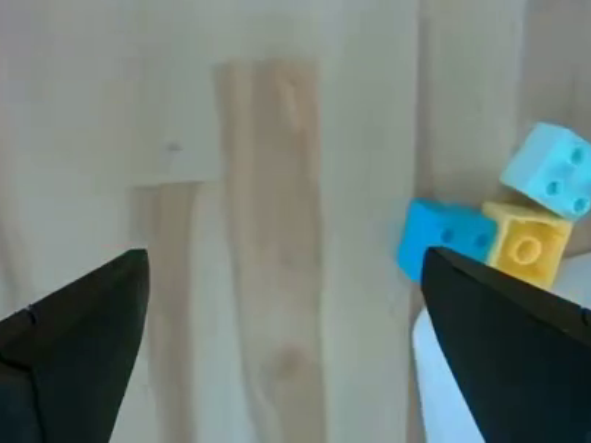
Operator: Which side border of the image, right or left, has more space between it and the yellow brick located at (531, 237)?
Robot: left
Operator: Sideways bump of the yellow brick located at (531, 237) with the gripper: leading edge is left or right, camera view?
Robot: right
